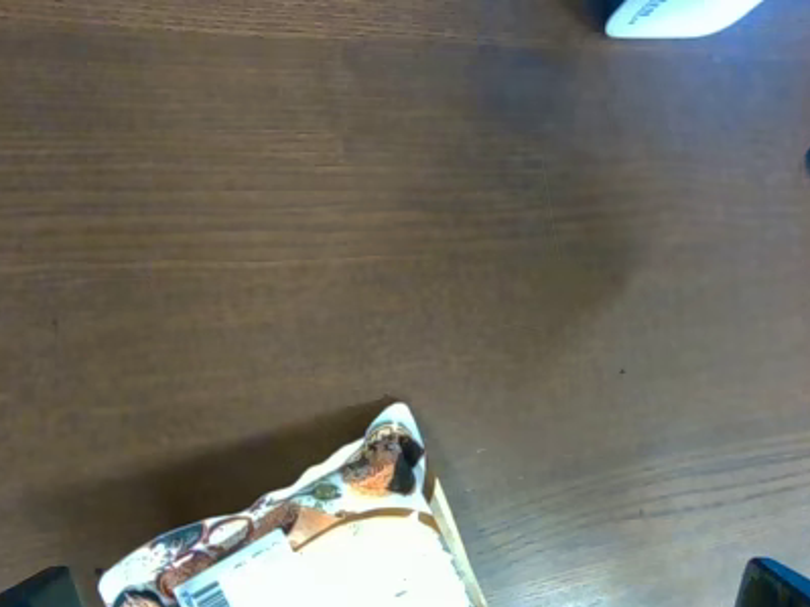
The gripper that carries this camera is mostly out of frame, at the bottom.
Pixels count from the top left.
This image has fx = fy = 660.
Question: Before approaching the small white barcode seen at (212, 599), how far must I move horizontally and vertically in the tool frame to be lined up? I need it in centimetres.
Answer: Left 8.3 centimetres, down 13.4 centimetres.

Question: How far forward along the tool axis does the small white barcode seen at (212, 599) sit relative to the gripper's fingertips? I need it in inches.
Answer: About 5.1 inches.

